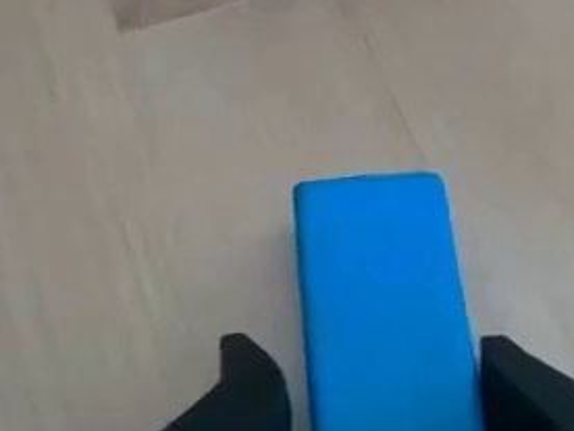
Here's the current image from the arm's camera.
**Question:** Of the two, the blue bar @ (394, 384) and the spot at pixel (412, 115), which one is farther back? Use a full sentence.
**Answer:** Of the blue bar @ (394, 384) and the spot at pixel (412, 115), the more remote from the camera is the spot at pixel (412, 115).

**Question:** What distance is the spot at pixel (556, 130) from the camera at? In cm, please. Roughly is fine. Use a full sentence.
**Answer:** From where the picture was taken, the spot at pixel (556, 130) is about 12 centimetres away.

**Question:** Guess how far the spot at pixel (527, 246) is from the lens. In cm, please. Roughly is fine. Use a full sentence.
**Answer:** The z-distance from the camera to the spot at pixel (527, 246) is 12 centimetres.

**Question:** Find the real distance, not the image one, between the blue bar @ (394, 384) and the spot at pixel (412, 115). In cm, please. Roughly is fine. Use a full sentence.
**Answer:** A string stretched from the blue bar @ (394, 384) to the spot at pixel (412, 115) would measure 6 centimetres.

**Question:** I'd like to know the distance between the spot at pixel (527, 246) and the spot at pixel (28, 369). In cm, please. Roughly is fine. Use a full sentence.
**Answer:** The distance separating the spot at pixel (527, 246) and the spot at pixel (28, 369) is roughly 9 centimetres.

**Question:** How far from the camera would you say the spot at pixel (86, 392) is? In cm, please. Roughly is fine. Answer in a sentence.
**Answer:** The camera's distance to the spot at pixel (86, 392) comes out to 11 centimetres.

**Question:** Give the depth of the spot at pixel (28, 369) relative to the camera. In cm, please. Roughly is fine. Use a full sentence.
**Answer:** The camera sees the spot at pixel (28, 369) at a depth of 11 centimetres.

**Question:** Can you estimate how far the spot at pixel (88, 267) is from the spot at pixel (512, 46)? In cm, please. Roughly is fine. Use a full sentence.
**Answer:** Taking depth into account, the spot at pixel (512, 46) and the spot at pixel (88, 267) are 9 centimetres apart.

